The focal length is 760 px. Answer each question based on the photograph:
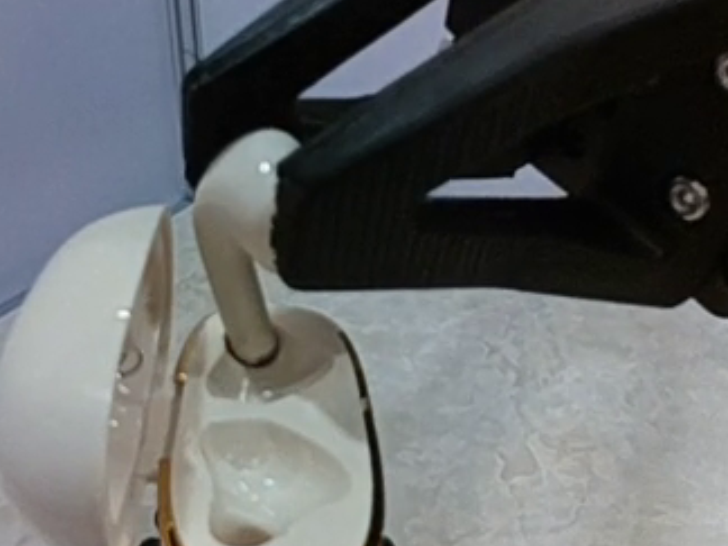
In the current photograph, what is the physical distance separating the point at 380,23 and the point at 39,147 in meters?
0.757

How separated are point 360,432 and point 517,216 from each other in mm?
37

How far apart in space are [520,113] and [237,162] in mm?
32

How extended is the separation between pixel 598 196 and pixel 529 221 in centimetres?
2.0

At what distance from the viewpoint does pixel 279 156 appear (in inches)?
3.39

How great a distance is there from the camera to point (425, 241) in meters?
0.088

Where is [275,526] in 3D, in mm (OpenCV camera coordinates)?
(-8, 25, 72)

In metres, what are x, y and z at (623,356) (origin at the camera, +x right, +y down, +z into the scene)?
(0.225, 0.075, 0.639)

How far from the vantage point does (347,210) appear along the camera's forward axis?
0.080 m

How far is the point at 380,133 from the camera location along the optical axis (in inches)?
3.01

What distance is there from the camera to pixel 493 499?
0.494m

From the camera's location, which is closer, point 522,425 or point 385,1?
point 385,1

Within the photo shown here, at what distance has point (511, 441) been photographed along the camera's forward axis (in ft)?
1.796

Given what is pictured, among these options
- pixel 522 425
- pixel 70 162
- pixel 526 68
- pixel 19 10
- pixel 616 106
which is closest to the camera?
pixel 526 68

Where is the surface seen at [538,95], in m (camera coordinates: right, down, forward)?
(0.019, -0.019, 0.080)

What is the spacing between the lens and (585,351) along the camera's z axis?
0.651 metres

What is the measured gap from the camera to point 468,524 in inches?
18.65

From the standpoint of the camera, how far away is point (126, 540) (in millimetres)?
73

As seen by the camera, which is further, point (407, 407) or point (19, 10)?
point (19, 10)

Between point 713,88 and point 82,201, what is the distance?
0.830m

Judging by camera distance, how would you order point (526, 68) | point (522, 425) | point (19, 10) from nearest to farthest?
point (526, 68) → point (522, 425) → point (19, 10)

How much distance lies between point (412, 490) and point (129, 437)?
1.484 feet

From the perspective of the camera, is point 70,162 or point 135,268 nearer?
point 135,268
